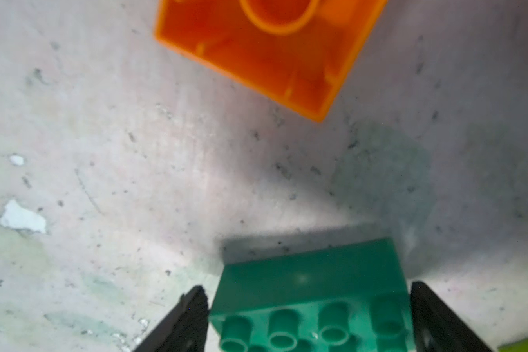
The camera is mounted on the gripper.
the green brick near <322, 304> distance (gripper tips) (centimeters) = 1.9
